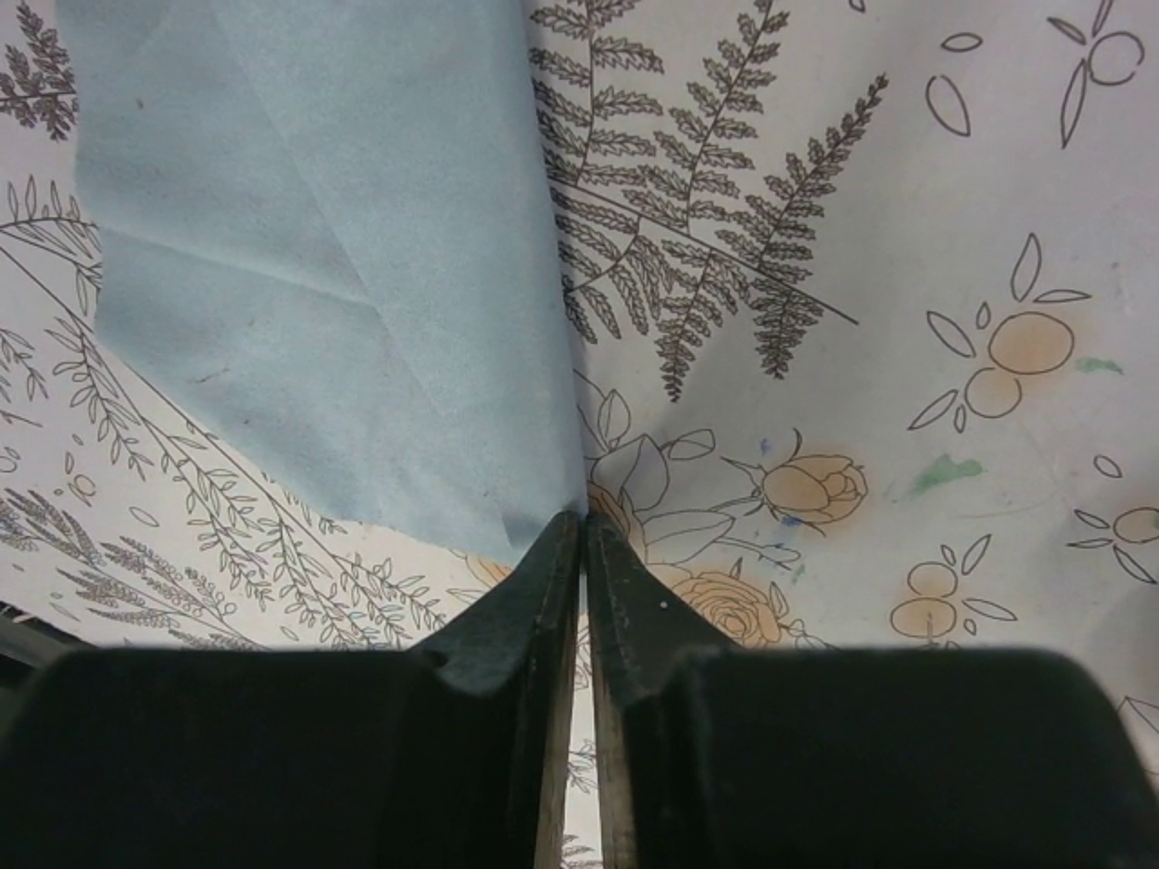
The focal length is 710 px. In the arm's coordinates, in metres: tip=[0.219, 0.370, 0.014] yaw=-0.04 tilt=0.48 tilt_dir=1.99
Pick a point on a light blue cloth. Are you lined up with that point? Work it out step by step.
Light blue cloth: pixel (312, 172)
Spot straight below the gripper: (578, 534)
Error right in the picture ≈ -0.047 m
Error up in the picture ≈ 0.072 m
Picture right, in the arm's axes = (cos(yaw), sin(yaw)) = (cos(-0.04), sin(-0.04)) = (0.999, -0.040)
Picture up, in the arm's axes = (-sin(yaw), cos(yaw)) = (0.040, 0.999)
Move = error right × picture right + error up × picture up = -0.047 × (0.999, -0.040) + 0.072 × (0.040, 0.999) = (-0.044, 0.074) m
Goal = tip + move = (0.219, 0.370) + (-0.044, 0.074) = (0.175, 0.444) m
Length of the move = √((-0.044)² + 0.074²) = 0.086 m
Lined up (within 0.02 m)? 0.086 ≥ 0.02, so no
